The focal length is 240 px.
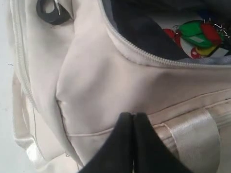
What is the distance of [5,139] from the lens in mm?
323

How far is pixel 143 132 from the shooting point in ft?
0.314

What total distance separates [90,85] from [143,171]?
9.7 centimetres

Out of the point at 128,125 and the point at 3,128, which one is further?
the point at 3,128

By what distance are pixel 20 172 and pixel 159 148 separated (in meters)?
0.263

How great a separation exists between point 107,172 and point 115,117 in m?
0.093

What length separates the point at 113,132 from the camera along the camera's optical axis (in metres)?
0.097

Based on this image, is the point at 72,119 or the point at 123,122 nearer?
the point at 123,122

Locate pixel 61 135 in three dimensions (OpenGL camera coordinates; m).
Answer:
(-0.038, -0.034, -0.177)

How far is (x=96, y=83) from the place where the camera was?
0.162 metres

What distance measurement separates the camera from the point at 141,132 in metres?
0.096

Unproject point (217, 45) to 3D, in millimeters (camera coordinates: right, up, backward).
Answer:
(141, 58, -324)

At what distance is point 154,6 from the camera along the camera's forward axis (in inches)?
13.24

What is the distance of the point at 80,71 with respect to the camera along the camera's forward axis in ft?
0.538

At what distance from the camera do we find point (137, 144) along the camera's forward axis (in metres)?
0.089

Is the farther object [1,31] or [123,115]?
[1,31]
